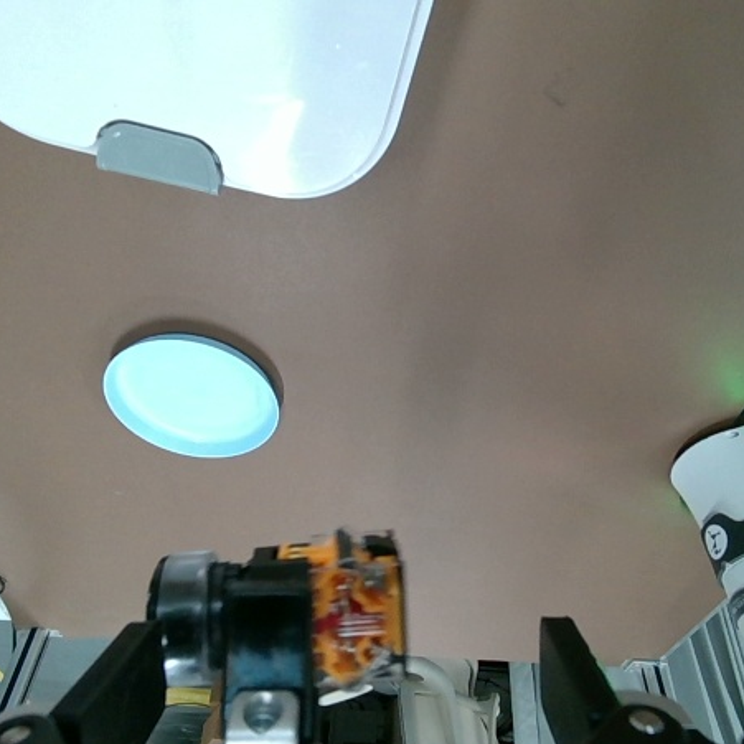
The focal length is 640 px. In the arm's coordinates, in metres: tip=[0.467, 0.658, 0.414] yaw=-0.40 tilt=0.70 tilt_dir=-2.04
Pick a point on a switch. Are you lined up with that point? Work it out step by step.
Switch: pixel (345, 617)
Where the gripper would land if lowered vertically: (400, 59)
Gap right in the image: about -0.005 m
Gap up in the image: about -0.022 m
Image right, in the arm's axes = (cos(yaw), sin(yaw)) = (cos(-0.40), sin(-0.40)) = (0.921, -0.389)
Image up, in the arm's axes = (-sin(yaw), cos(yaw)) = (0.389, 0.921)
Move = gap right * image right + gap up * image up = -0.005 * (0.921, -0.389) + (-0.022) * (0.389, 0.921) = (-0.013, -0.018) m
New position = tip + move = (0.467, 0.658) + (-0.013, -0.018) = (0.454, 0.640) m
Length of the move = sqrt((-0.013)^2 + (-0.018)^2) = 0.022 m
Lined up (within 0.02 m)? 0.022 >= 0.02, so no
